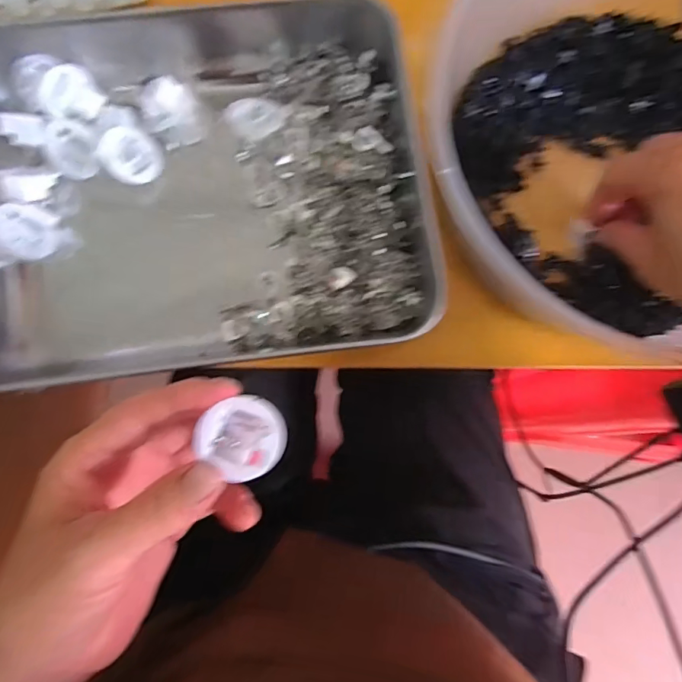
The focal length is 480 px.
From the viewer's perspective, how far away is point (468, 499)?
382 mm

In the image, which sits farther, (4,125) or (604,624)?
(604,624)

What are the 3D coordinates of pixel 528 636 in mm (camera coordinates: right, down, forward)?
(127, 199, 330)

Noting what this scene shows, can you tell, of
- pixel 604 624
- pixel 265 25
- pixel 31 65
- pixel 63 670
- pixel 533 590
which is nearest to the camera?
pixel 63 670

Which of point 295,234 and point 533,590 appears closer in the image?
point 295,234

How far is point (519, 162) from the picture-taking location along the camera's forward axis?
0.298 metres

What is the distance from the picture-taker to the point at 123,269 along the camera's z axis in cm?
29.3

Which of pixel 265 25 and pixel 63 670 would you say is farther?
pixel 265 25

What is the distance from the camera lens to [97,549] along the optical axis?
173mm

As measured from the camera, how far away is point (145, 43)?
0.292 m

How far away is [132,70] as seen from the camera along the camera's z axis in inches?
11.76

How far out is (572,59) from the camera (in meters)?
0.292

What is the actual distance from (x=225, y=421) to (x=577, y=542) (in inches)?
23.01

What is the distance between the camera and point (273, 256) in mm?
287

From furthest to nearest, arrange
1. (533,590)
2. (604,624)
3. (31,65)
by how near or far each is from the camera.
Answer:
1. (604,624)
2. (533,590)
3. (31,65)

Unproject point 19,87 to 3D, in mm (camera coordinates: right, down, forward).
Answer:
(-186, -147, 277)

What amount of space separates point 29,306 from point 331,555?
231 millimetres

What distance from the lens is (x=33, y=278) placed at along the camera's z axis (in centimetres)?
27.7

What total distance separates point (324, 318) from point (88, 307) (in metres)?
0.141

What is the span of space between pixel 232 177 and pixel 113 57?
0.103 metres

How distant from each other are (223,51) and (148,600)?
0.320 m

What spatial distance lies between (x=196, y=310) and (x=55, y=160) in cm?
12.1

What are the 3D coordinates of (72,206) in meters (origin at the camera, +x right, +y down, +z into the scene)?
(-0.168, -0.084, 0.300)
